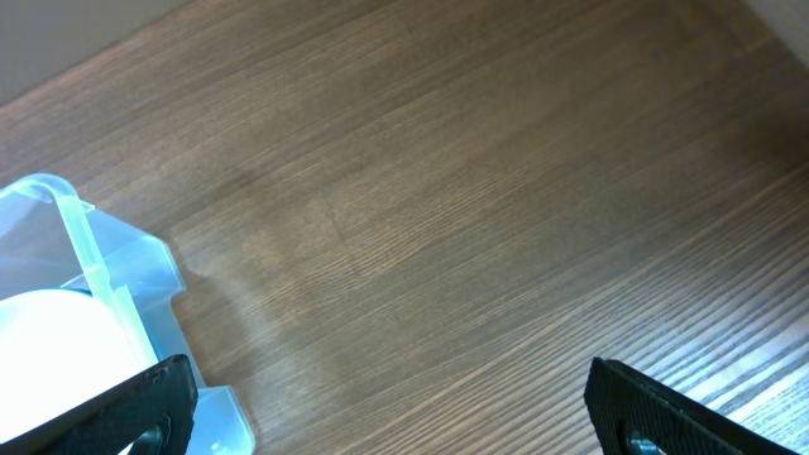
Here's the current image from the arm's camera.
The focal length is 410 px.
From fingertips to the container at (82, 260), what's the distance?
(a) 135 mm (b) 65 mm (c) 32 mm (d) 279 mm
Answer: d
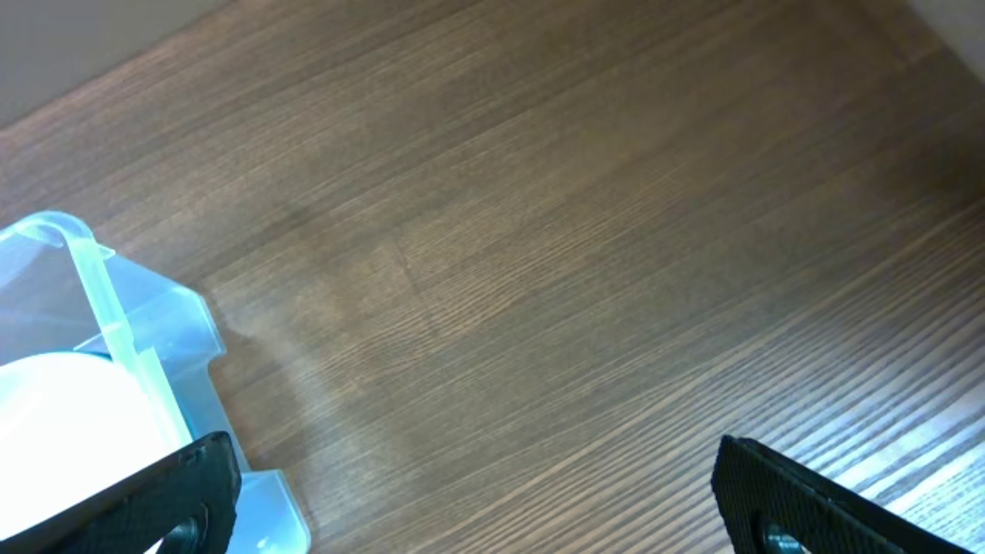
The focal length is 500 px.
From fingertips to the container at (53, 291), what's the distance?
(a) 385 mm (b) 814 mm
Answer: a
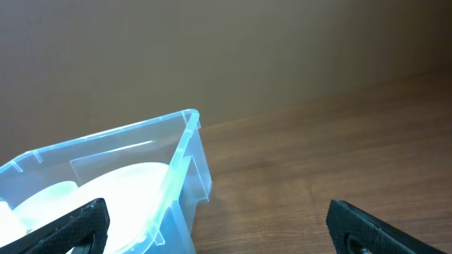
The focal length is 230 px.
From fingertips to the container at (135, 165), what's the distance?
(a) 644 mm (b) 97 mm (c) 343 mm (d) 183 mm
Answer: c
